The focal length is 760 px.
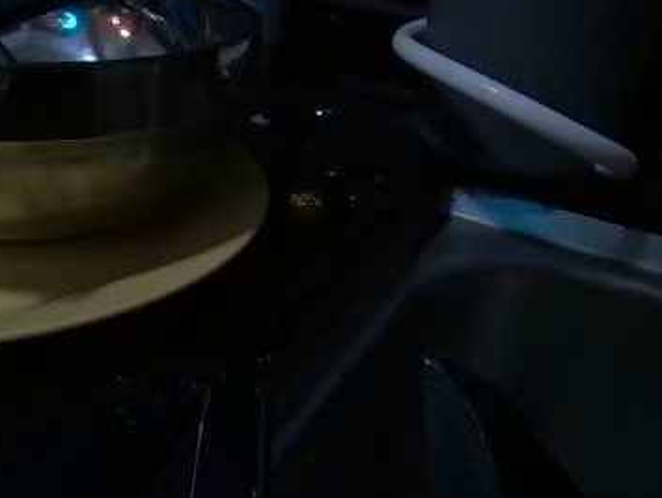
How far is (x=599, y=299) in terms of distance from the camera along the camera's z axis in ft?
1.22

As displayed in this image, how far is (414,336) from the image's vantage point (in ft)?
1.08

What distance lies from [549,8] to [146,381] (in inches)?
9.68

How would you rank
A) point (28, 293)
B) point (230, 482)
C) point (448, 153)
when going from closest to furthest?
1. point (230, 482)
2. point (28, 293)
3. point (448, 153)

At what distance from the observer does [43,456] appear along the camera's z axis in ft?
0.56

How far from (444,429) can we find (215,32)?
0.21 m

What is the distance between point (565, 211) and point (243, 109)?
0.20 meters

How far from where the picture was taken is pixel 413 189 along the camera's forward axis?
0.36 m

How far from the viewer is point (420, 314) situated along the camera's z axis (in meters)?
0.33

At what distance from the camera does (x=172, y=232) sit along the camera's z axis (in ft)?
0.82

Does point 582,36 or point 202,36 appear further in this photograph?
point 582,36

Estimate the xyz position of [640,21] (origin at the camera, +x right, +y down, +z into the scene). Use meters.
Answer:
(0.137, -0.101, 0.350)

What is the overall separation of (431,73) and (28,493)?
258mm

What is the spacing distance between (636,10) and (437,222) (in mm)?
129

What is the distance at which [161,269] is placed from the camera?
0.23 metres

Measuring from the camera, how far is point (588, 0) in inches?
13.33

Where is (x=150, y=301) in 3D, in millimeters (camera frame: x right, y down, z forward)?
(-49, 14, 202)

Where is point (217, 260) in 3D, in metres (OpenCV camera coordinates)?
(-0.035, 0.003, 0.226)

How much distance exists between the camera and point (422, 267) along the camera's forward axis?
0.35 m

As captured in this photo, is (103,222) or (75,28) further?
(75,28)

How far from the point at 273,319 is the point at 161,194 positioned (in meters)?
0.05

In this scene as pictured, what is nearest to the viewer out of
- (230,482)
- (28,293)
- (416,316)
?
(230,482)

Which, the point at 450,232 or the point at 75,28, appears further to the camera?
the point at 450,232
